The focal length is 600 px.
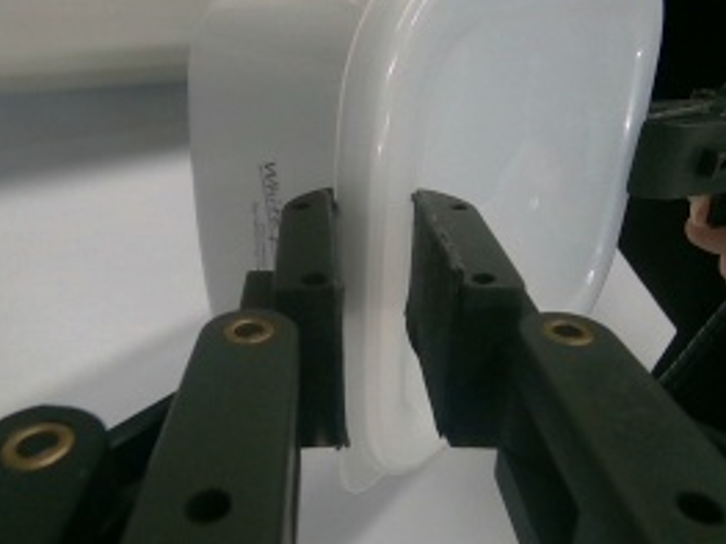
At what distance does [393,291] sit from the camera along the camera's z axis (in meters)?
0.114

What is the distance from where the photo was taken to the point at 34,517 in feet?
0.161

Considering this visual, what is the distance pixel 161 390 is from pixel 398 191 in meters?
0.167

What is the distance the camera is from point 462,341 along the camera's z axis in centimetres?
8.1

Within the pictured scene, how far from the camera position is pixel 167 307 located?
253 millimetres

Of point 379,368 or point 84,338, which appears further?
point 84,338

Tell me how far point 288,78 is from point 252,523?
0.312ft

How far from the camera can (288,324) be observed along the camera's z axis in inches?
2.91

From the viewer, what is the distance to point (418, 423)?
13.6 cm

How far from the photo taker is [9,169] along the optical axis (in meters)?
0.236

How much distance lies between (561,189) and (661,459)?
5.41 inches

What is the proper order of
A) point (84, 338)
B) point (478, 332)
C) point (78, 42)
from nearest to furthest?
point (478, 332)
point (84, 338)
point (78, 42)

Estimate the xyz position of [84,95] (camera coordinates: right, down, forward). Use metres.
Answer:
(-0.132, -0.084, 0.275)

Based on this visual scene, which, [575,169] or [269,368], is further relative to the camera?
[575,169]

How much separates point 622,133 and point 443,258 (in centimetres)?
12.6

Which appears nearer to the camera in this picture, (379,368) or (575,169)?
(379,368)

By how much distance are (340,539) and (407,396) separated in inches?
6.09

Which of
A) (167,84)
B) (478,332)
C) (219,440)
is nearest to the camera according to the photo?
(219,440)

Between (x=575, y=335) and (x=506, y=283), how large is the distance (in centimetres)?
1.1

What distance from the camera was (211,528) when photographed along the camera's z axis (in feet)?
0.157

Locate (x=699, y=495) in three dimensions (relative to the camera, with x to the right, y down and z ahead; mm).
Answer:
(28, 19, 51)

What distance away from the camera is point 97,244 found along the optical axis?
0.247 meters

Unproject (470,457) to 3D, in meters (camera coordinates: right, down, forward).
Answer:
(0.057, 0.099, 0.327)
